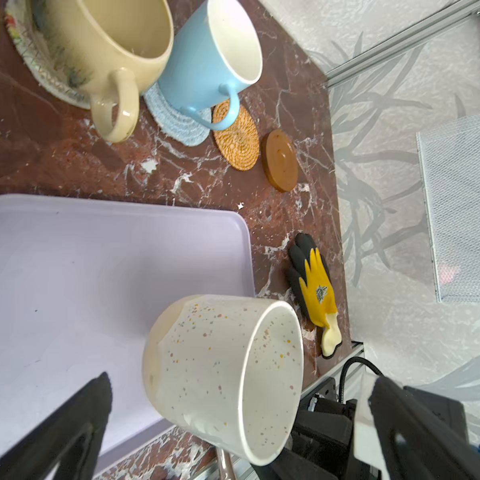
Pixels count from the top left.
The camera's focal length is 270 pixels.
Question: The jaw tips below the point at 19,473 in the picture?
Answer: No.

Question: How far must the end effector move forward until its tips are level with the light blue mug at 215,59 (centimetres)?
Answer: Approx. 24.3 centimetres.

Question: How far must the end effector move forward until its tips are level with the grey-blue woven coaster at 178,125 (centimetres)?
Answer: Approx. 30.5 centimetres.

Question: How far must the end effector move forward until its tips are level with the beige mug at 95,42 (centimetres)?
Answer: Approx. 16.8 centimetres.

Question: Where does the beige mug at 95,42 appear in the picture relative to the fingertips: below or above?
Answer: Above.

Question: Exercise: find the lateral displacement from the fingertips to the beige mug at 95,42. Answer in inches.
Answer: 3.9 inches to the left.

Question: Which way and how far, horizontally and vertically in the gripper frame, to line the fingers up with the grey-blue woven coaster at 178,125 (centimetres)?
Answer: 7.3 centimetres to the left, 5.4 centimetres up.

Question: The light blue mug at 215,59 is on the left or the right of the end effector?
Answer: Left.

